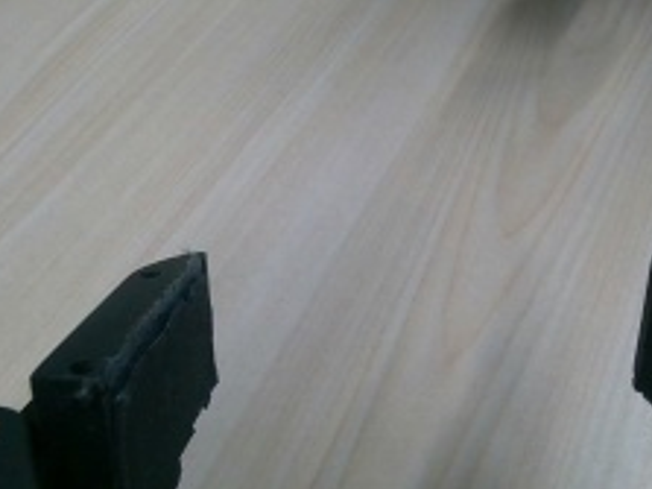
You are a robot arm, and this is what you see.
> which of the point at <252, 379> and the point at <466, 24> does the camera see from farther away
point at <466, 24>
> Is the point at <159, 42> less than 28 cm from the camera? True or false?
true
> am i right that the point at <226, 352> is further from camera than the point at <513, 24>
True or false?
false
> Please tell me the depth of the point at <261, 118> as seen from the camera. Use cm.
19.4
> What is the depth value of the point at <586, 10>? Use cm.
21.6
